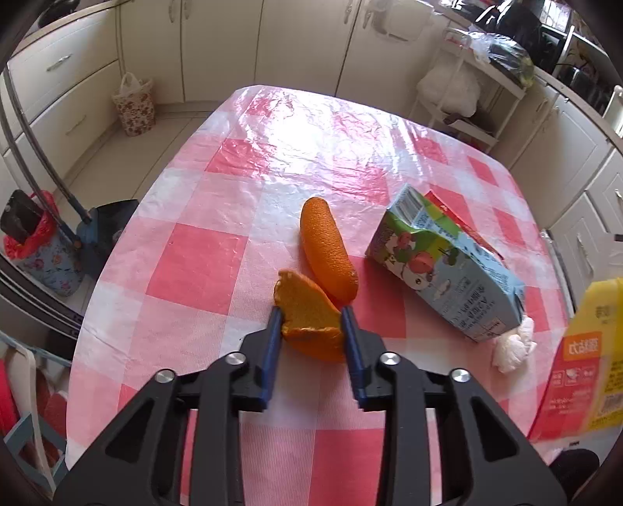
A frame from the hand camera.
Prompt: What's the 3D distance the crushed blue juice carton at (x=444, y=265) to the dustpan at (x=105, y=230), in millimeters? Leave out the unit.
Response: 819

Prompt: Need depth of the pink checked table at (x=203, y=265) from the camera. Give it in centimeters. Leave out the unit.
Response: 13.8

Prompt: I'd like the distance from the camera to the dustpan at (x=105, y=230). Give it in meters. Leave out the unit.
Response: 0.536

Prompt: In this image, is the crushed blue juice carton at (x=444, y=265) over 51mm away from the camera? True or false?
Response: true

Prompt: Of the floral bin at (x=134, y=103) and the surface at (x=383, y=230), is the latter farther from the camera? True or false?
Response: false

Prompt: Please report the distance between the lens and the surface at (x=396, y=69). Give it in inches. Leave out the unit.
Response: 28.2

